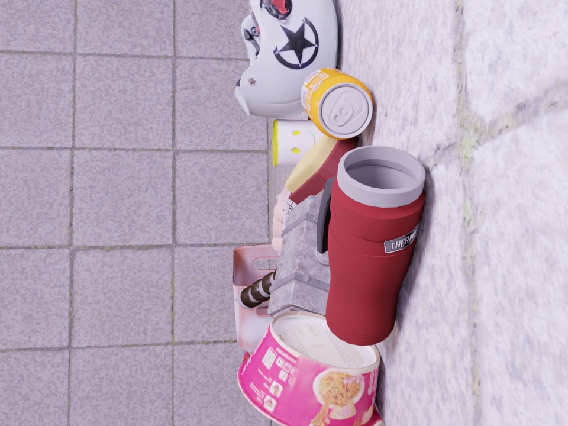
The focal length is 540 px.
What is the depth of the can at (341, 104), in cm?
71.9
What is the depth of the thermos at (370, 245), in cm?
54.0
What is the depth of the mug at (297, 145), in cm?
94.8
